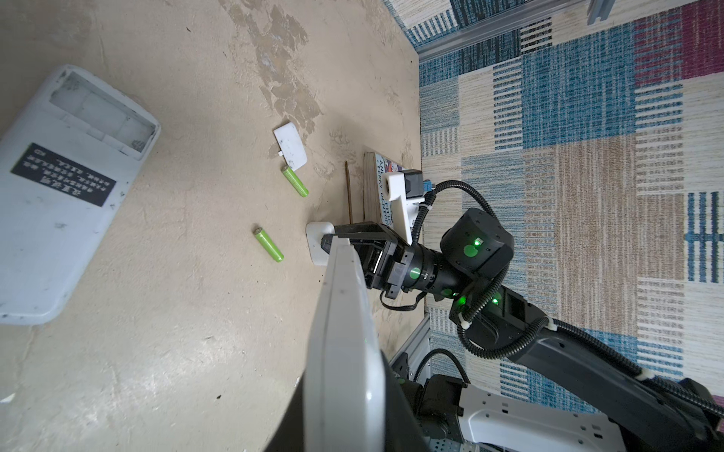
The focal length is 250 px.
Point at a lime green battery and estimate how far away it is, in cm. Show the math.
Location: (260, 232)
Opposite edges: (256, 229), (281, 260)
Apparent size = sqrt((281 - 256)^2 + (260 - 229)^2) = 40 px
Real size: about 4.3 cm
Depth = focal length * real size / apparent size = 250 * 4.3 / 40 = 26.9 cm
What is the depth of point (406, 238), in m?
0.316
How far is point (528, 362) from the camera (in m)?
0.318
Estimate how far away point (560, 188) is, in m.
0.593
